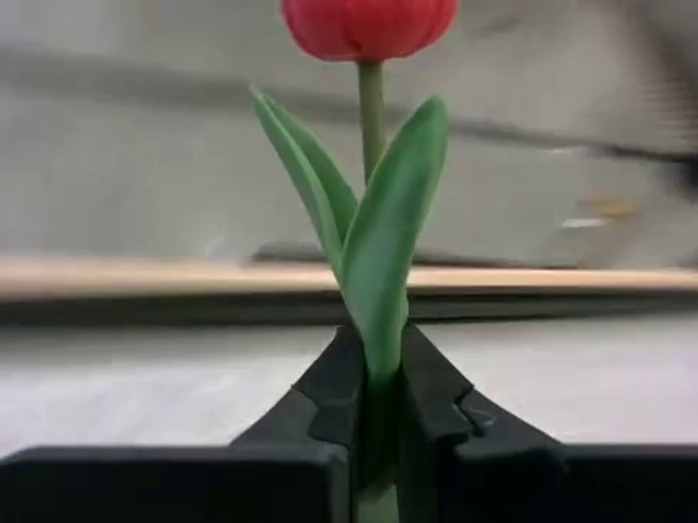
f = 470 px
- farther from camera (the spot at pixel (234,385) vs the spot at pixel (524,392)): the spot at pixel (524,392)
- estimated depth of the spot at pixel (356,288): 0.10 m
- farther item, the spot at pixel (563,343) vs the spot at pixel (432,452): the spot at pixel (563,343)
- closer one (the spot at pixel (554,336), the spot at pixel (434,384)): the spot at pixel (434,384)
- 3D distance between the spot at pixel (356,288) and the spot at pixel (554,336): 0.30 m
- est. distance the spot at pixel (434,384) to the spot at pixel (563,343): 0.31 m
